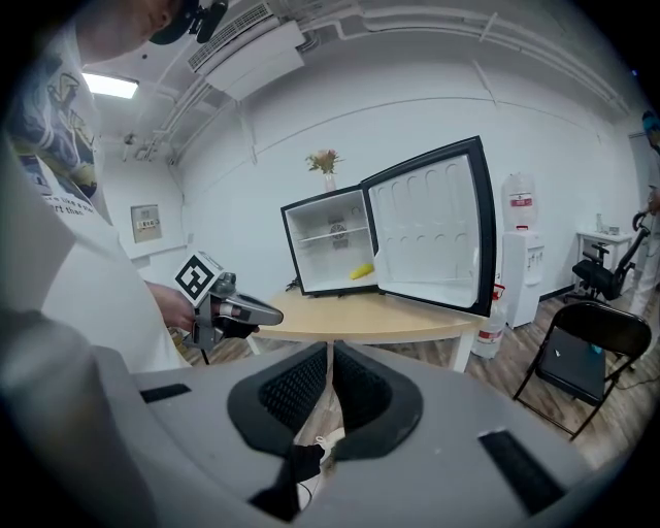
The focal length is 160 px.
How far off is the corn near <361, 271> from whoever took this picture (meters)? Digits only. 0.780
How far is point <208, 226> away from the corn near <361, 271> (meters)? Digits only. 2.321
How far does the camera sit from point <351, 233> (meters)? Digits only. 0.850
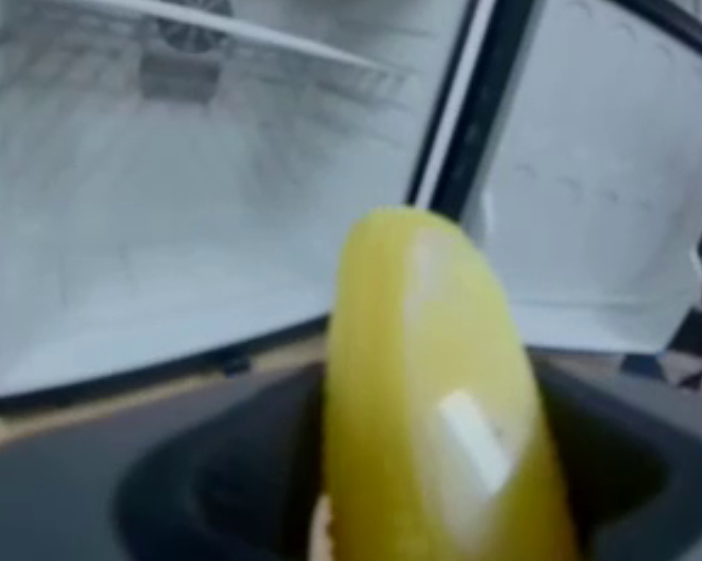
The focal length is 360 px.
How far off is the corn near <436, 486> from whoever took this picture (meters)? Digits only. 0.074
How far is the corn near <436, 486> away from point <530, 129> (meters)? Digits only. 0.340
How far does the camera sit from point <368, 185> (meters)? Digits only. 0.403
